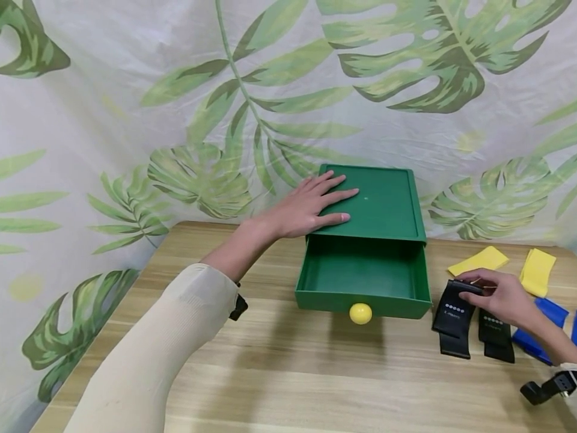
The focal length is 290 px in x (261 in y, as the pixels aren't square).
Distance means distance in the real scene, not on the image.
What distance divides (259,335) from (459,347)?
371 millimetres

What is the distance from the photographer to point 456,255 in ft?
2.050

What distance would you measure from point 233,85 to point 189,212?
1.378ft

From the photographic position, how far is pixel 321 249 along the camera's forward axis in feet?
1.669

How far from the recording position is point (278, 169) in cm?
60.2

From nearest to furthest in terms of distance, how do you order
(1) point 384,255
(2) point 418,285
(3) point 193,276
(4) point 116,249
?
(3) point 193,276 → (2) point 418,285 → (1) point 384,255 → (4) point 116,249

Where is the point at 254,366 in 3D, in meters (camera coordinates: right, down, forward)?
(-0.057, 0.287, 0.519)

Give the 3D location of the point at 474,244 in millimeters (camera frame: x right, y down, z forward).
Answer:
(441, 75, 636)

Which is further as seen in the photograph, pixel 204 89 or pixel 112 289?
pixel 112 289

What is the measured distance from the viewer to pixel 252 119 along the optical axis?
51.3 centimetres

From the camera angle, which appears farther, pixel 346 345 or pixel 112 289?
pixel 112 289

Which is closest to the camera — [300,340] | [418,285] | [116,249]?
[418,285]

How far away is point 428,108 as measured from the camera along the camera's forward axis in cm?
44.2

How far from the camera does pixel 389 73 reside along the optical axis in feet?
1.375

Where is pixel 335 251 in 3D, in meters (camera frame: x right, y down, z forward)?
(0.082, 0.069, 0.503)

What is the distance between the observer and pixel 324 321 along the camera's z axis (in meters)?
0.570

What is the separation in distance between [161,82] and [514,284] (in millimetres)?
638

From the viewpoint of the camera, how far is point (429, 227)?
66.4 centimetres

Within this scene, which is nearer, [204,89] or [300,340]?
[204,89]

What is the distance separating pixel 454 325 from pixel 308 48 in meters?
0.579

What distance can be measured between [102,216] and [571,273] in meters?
1.007

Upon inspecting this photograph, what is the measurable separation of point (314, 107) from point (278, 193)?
230 mm

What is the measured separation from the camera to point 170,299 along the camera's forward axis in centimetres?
35.0
